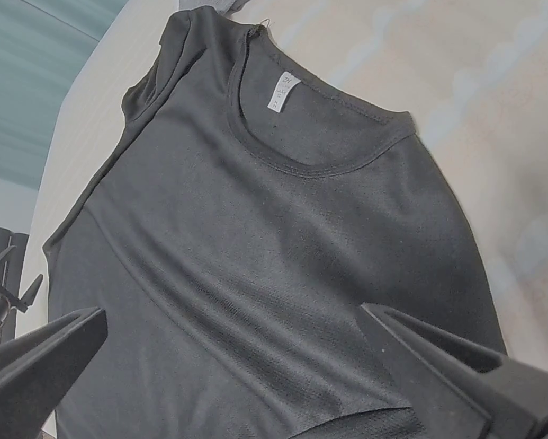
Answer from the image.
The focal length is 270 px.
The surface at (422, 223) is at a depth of 13.1 centimeters.
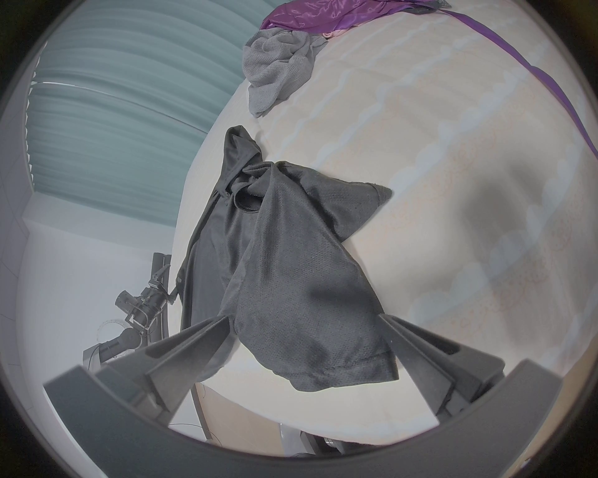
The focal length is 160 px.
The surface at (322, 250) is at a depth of 12.3 centimeters.
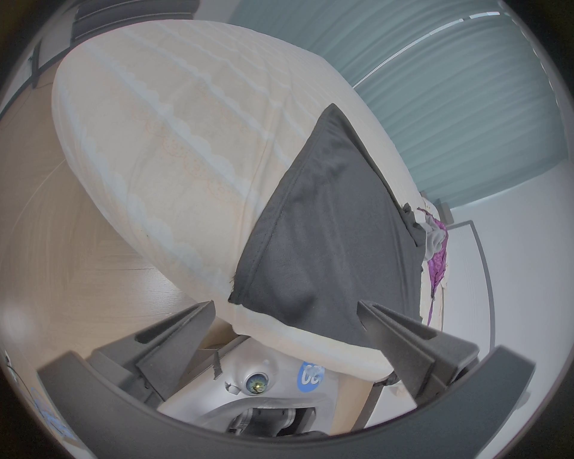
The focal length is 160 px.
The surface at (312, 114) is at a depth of 25.6 centimeters.
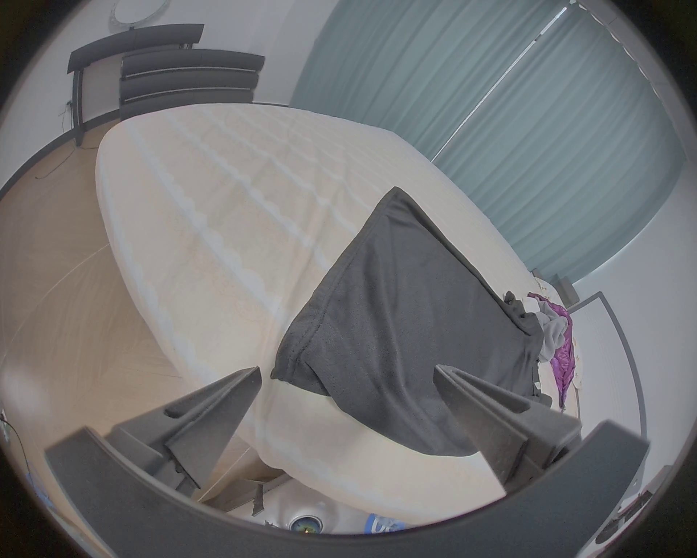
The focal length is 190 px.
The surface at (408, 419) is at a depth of 14.2 centimeters.
